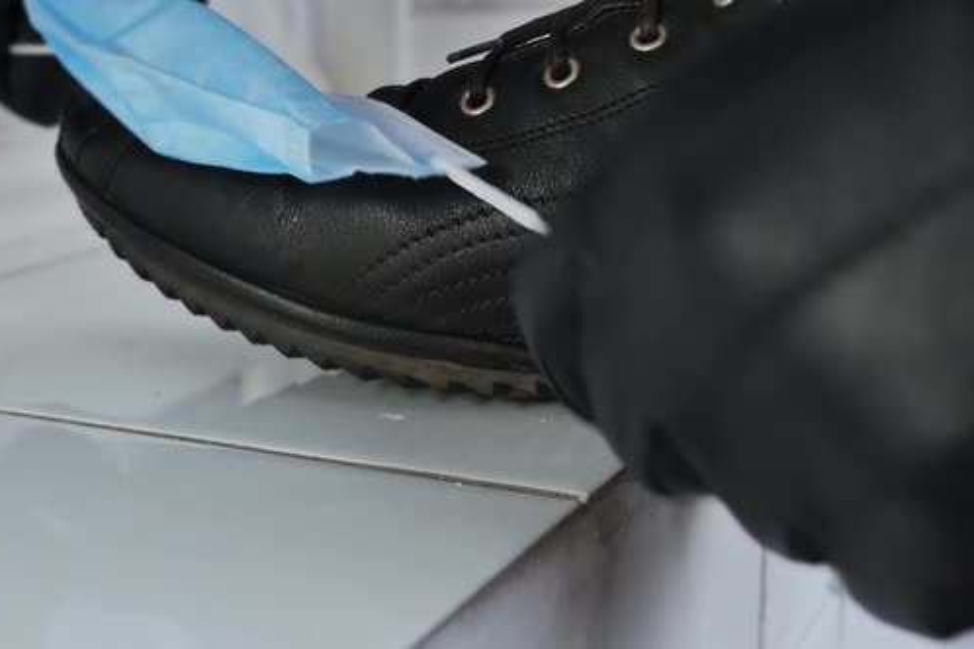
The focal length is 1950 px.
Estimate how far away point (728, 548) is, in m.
0.500
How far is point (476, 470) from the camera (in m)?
0.471
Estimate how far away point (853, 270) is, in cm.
31.6
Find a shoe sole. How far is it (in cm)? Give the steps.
Location: (311, 323)
Opposite edges: (61, 171), (550, 397)
Apparent size = √((550 − 61)² + (397 − 171)²) = 539 px
True size ≈ 14.0 cm
Distance = focal length × true size / apparent size = 1950 × 14.0 / 539 = 50.6 cm
